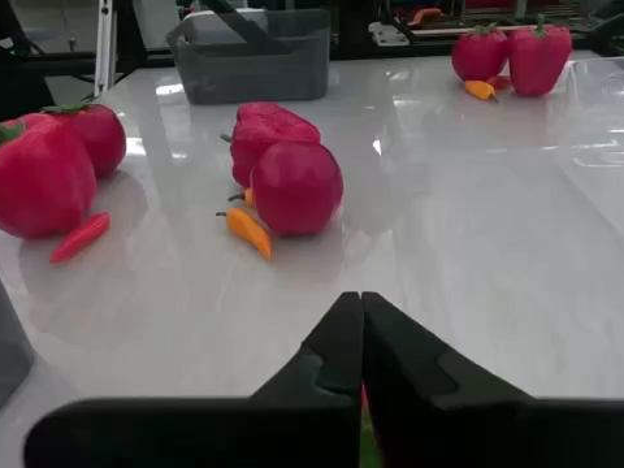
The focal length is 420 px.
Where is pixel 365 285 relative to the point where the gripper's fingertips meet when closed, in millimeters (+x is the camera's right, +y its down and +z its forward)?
(20, 13, 155)

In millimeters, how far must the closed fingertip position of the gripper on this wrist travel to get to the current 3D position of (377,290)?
154

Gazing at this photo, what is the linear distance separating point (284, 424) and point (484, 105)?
51.9 cm

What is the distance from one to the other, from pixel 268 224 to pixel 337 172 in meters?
0.061

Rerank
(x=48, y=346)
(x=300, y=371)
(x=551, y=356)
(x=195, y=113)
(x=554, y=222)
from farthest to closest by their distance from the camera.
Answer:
1. (x=195, y=113)
2. (x=554, y=222)
3. (x=48, y=346)
4. (x=551, y=356)
5. (x=300, y=371)

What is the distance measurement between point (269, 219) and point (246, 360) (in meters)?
0.102

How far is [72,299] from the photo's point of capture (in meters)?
0.271

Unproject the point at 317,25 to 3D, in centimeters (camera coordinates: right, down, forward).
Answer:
(0.8, -28.2, 57.0)

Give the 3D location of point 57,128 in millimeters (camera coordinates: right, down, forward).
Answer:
(-180, -75, 303)

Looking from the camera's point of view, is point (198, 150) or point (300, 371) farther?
point (198, 150)

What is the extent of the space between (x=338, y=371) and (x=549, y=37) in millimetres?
521

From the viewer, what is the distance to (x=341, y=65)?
2.118 ft

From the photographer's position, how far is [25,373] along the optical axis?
0.226 metres

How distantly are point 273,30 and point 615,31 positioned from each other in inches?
19.96

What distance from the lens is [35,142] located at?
0.942 feet

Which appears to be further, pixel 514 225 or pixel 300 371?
pixel 514 225

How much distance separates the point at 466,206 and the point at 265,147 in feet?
0.531

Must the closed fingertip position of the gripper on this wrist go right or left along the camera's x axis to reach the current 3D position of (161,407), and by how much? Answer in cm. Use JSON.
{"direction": "left", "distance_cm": 2.6}

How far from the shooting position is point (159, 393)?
0.213 meters

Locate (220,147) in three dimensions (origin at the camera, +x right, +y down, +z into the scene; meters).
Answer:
(-0.094, -0.089, 0.437)

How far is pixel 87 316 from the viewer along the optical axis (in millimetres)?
259

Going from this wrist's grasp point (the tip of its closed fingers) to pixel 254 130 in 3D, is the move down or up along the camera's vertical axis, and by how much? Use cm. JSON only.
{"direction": "up", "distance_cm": 10.0}

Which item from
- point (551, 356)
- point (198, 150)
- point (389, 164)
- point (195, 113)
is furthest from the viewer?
point (195, 113)

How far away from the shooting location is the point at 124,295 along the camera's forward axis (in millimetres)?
271

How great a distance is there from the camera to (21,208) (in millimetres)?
290

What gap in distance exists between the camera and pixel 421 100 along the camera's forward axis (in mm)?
507

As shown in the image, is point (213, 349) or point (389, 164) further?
point (389, 164)
